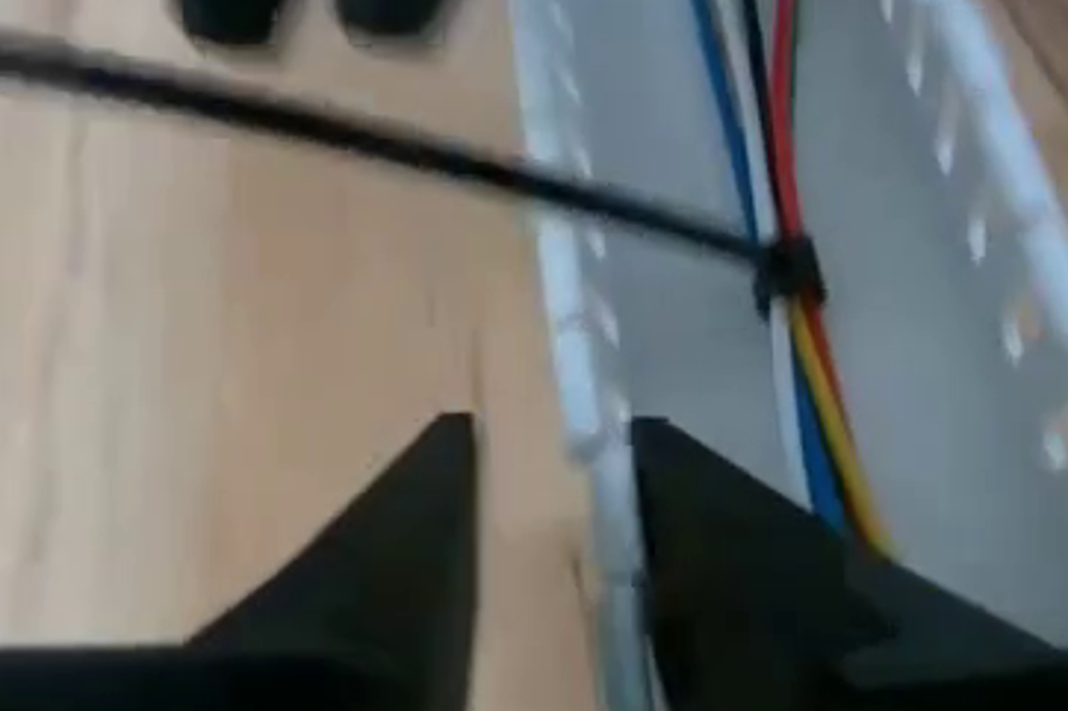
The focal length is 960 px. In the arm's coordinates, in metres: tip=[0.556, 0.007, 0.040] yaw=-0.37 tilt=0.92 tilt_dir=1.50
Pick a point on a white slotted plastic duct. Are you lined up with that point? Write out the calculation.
White slotted plastic duct: at (969, 323)
Going straight down, the gripper lands at: (628, 540)
Gap right in the image ~ 0.049 m
Gap up in the image ~ 0.023 m
Image right, in the arm's axes = (cos(yaw), sin(yaw)) = (cos(-0.37), sin(-0.37)) = (0.932, -0.362)
Image up, in the arm's axes = (-sin(yaw), cos(yaw)) = (0.362, 0.932)
Move = gap right * image right + gap up * image up = 0.049 * (0.932, -0.362) + 0.023 * (0.362, 0.932) = (0.054, 0.004) m
New position = tip + move = (0.556, 0.007) + (0.054, 0.004) = (0.610, 0.011) m
Length of the move = sqrt(0.054**2 + 0.004**2) = 0.054 m
Lined up (within 0.02 m)? 0.054 >= 0.02, so no
